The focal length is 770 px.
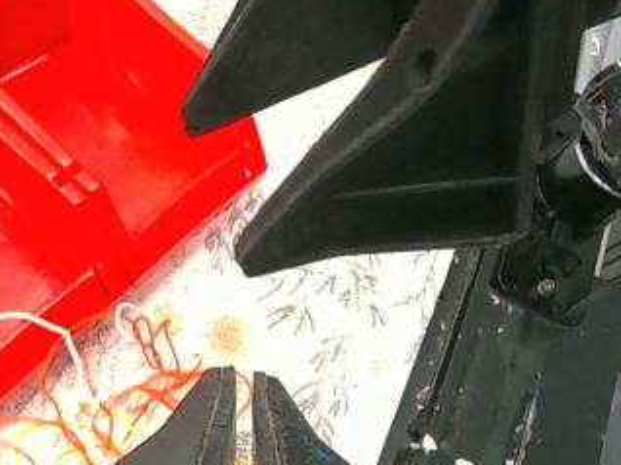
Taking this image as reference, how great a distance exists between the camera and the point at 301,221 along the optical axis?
0.21 metres

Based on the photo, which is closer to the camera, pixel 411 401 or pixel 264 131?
pixel 411 401

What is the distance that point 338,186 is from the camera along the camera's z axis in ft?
0.67

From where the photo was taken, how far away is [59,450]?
0.41 metres

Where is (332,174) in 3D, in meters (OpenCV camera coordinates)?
(0.005, -0.015, 0.201)

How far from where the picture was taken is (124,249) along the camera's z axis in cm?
41.8

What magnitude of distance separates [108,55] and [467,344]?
30.9 cm

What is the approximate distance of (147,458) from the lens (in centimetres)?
9.4

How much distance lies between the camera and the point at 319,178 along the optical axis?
20.2 centimetres

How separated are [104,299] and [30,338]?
48 millimetres

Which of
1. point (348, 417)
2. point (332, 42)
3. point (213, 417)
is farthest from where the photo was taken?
point (348, 417)

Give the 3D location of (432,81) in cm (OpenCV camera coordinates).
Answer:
(2.7, -3.4, 17.9)

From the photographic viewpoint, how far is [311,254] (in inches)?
8.77

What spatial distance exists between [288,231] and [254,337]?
267mm

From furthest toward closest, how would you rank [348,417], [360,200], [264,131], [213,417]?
[264,131], [348,417], [360,200], [213,417]

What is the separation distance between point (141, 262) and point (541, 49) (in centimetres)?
30.1

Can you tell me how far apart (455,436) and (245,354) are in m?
0.15

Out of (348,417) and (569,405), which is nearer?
(348,417)

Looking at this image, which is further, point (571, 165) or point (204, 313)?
point (571, 165)

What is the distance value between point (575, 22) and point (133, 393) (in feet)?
1.09

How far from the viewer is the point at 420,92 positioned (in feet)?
0.59

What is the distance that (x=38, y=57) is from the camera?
505mm

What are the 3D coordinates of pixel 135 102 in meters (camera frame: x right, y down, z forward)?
(-0.118, -0.087, 0.515)
